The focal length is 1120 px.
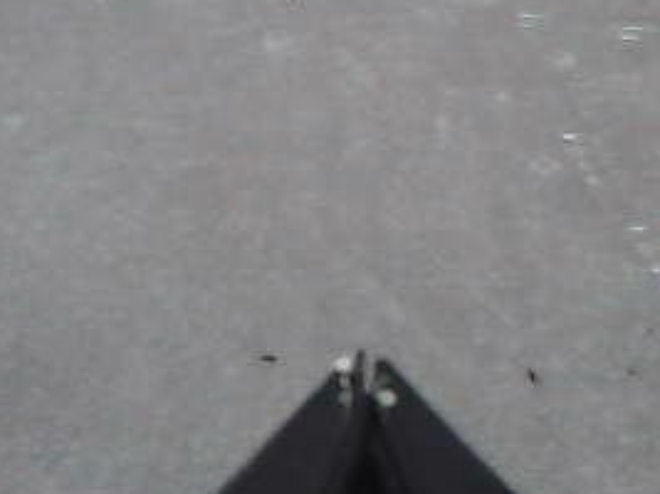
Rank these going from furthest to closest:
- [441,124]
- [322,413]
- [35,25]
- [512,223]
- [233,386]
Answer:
[35,25] > [441,124] > [512,223] > [233,386] > [322,413]

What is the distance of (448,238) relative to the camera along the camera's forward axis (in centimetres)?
35.4

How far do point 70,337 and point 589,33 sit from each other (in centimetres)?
27.6

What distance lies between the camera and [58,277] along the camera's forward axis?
33.1 cm

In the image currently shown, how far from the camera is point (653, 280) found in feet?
1.122

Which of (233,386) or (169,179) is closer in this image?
(233,386)

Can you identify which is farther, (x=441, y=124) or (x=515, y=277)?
(x=441, y=124)

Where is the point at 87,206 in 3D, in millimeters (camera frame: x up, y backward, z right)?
(13, -360, -77)

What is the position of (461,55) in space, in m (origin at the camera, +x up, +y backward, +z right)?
(0.079, -0.456, 0.054)

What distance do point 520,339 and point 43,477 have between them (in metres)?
0.132

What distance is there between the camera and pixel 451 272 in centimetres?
34.0

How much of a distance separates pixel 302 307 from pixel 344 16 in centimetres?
19.8

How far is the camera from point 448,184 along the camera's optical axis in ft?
1.243

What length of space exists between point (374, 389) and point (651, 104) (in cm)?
33.8

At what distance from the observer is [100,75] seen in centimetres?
42.9

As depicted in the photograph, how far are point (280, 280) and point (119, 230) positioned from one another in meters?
0.055

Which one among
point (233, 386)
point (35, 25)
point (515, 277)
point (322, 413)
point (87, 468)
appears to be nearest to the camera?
point (322, 413)

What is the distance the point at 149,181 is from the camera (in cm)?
37.2

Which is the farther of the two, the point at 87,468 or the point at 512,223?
the point at 512,223

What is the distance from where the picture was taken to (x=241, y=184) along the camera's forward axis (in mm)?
373

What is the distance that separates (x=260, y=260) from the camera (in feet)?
1.119

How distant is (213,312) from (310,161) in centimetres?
8.5

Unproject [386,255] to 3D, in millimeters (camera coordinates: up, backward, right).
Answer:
(-3, -345, 18)
